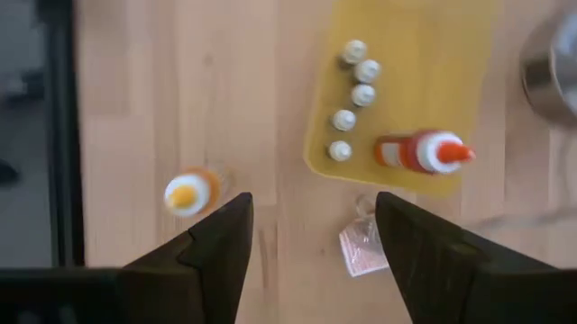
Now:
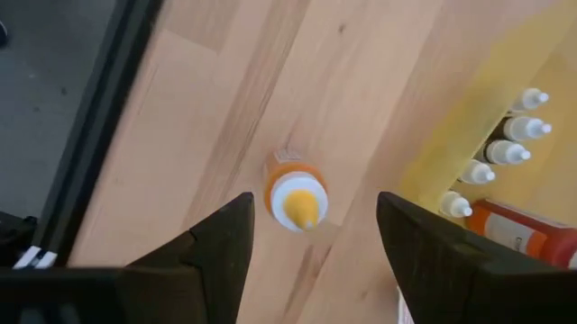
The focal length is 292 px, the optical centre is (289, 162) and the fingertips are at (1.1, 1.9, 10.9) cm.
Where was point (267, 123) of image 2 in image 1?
[185, 152]
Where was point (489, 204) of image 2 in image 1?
[382, 137]
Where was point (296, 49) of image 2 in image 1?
[182, 91]
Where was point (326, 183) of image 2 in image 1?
[247, 178]
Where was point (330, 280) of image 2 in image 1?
[290, 252]
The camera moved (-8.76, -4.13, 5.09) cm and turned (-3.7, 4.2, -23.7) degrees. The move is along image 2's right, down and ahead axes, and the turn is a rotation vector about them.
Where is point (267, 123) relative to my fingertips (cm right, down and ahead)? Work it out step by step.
Same point in image 1: (185, 152)
Lens distortion: small
With the camera's turn undone = (185, 152) rotated by (3.7, -4.2, 23.7) degrees = (177, 86)
Shift in x = 177 - 267 = -90 px
Pixels from centre = 177 - 289 = -112 px
Depth = (focal length * move right - pixels from centre * move ahead) / shift = (292 * (-8.76) - (-112) * 5.09) / (-90) = (-2557.92 - (-570.08)) / (-90) = -1987.84 / (-90) = 22.1 cm
Right of the camera = (x - centre x) * depth / focal length = (267 - 289) * 22.1 / 292 = -1.7 cm
Down from the camera = (y - centre y) * depth / focal length = (123 - 162) * 22.1 / 292 = -3.0 cm
From the fingertips = (right, down, depth) - fingertips = (-1.7, -3.0, 22.1) - (1.1, 1.9, 10.9) = (-2.8, -4.9, 11.2) cm
If I closed now, would that point be between the fingertips? no
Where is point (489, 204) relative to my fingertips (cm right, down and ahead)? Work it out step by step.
Same point in image 1: (382, 137)
Lens distortion: small
With the camera's turn undone = (382, 137) rotated by (3.7, -4.2, 23.7) degrees = (366, 154)
Shift in x = 366 - 489 = -123 px
Pixels from centre = 366 - 289 = 77 px
Depth = (focal length * move right - pixels from centre * move ahead) / shift = (292 * (-8.76) - 77 * 5.09) / (-123) = (-2557.92 - 391.93) / (-123) = -2949.85 / (-123) = 24.0 cm
Right of the camera ≈ 16.7 cm
Down from the camera ≈ 3.5 cm
From the fingertips = (right, down, depth) - fingertips = (16.7, 3.5, 24.0) - (1.1, 1.9, 10.9) = (15.6, 1.6, 13.1) cm
If I closed now, would that point be between the fingertips? no
